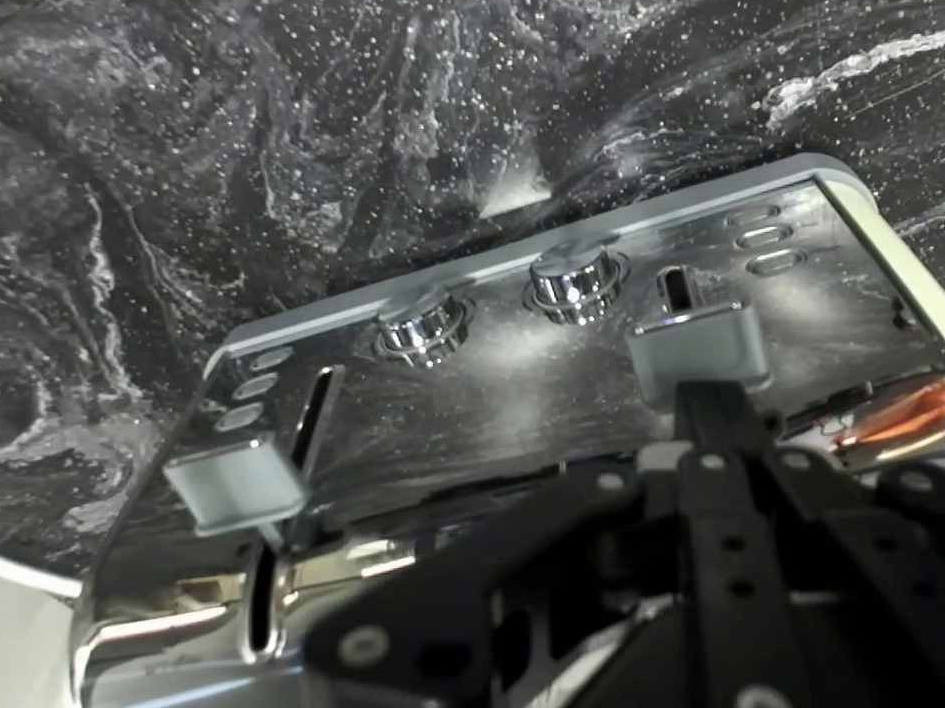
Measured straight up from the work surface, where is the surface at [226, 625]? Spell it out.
One hundred fifty-three millimetres.
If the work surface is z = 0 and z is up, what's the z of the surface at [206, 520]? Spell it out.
One hundred thirty-five millimetres.
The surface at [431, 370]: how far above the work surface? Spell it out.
Seventy-eight millimetres.
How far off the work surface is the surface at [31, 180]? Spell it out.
Zero millimetres.
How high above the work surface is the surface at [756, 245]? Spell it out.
Fifty-nine millimetres.
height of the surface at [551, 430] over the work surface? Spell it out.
One hundred fifteen millimetres.
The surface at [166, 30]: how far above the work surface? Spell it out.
Zero millimetres.
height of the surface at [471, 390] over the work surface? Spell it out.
Ninety-two millimetres.
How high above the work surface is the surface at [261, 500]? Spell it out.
One hundred thirty-four millimetres.
